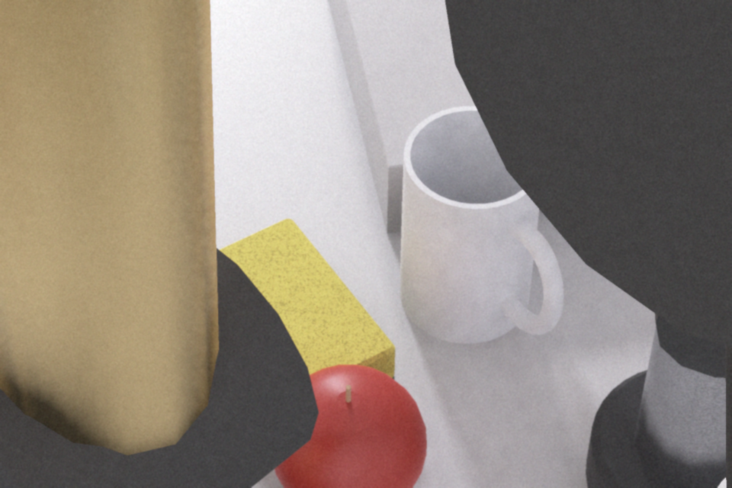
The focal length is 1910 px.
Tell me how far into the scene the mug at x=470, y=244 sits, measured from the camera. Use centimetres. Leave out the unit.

93.0

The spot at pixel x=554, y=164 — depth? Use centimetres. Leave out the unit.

37.1

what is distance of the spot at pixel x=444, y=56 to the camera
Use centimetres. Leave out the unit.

105.2

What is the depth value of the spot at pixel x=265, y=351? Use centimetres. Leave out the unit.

72.3

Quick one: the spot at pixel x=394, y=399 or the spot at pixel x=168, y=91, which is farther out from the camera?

spot at pixel x=394, y=399

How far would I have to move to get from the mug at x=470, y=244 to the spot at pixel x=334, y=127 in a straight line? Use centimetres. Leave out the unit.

18.7

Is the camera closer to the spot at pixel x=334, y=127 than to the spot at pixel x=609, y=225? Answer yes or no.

no

